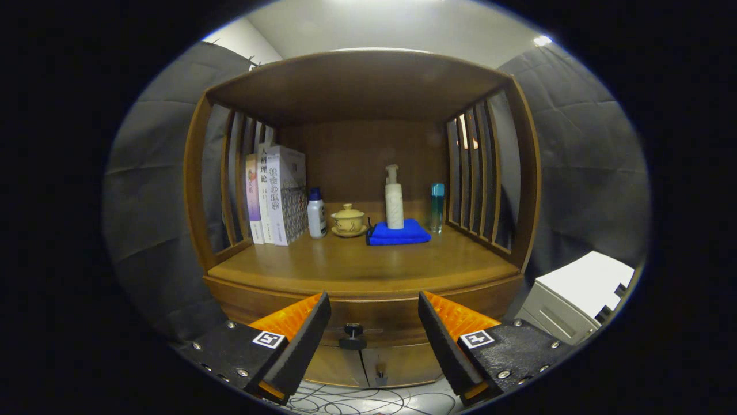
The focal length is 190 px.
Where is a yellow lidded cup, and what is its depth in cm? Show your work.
Position in the image: (348, 220)
Endpoints: (333, 221), (365, 219)
Span in the image = √((365 − 333)² + (221 − 219)²) = 32 px
Physical span ≈ 7.4 cm
Depth = focal length × physical span ÷ span in the image = 190 × 7.4 ÷ 32 = 43.9 cm
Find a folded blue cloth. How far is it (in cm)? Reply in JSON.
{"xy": [398, 233], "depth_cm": 40.5}
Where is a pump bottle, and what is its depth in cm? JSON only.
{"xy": [394, 202], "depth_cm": 45.8}
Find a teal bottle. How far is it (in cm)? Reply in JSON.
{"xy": [437, 207], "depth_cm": 45.9}
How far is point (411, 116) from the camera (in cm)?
44.6
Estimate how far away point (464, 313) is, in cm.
9.6
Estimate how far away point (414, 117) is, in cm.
45.4
